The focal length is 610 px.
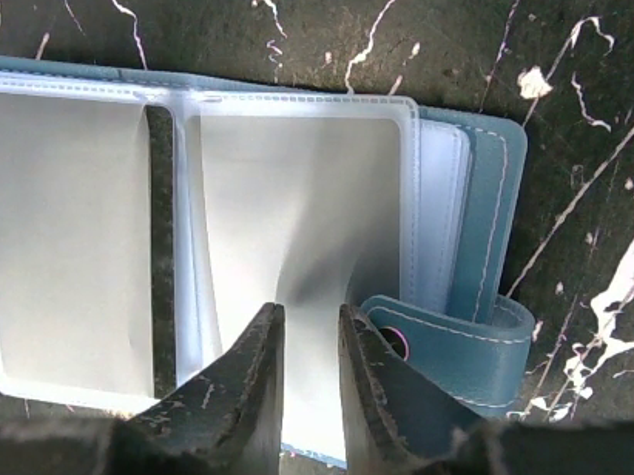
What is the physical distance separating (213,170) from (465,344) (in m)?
0.07

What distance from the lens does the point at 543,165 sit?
5.16 inches

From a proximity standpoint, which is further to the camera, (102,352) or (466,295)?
(102,352)

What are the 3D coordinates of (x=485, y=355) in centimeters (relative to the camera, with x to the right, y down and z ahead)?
(3.6, 2.5, 12.9)

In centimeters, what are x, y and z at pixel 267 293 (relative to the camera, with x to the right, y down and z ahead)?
(-1.3, 1.5, 15.6)

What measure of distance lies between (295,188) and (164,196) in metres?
0.04

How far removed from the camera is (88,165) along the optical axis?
6.20 inches

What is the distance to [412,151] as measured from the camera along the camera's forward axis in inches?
5.25

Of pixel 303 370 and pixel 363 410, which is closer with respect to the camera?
pixel 363 410

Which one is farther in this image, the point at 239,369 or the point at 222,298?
the point at 222,298

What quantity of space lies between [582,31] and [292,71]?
0.211 ft

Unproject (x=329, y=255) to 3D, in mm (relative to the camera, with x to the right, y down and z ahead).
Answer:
(3, 4, 147)

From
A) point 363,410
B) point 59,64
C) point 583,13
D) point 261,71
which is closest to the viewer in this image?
point 363,410

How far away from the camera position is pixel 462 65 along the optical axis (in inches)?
5.16

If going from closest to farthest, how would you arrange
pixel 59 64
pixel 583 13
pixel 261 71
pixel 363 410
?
pixel 363 410, pixel 583 13, pixel 261 71, pixel 59 64

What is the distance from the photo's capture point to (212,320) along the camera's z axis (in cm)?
16.5

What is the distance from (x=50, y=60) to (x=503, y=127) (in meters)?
0.12

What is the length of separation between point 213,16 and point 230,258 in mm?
60

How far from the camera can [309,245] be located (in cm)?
14.8

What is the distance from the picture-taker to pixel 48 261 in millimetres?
171

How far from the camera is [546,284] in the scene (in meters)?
0.14

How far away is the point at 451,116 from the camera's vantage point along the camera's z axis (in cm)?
13.4

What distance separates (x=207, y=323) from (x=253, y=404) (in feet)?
0.27
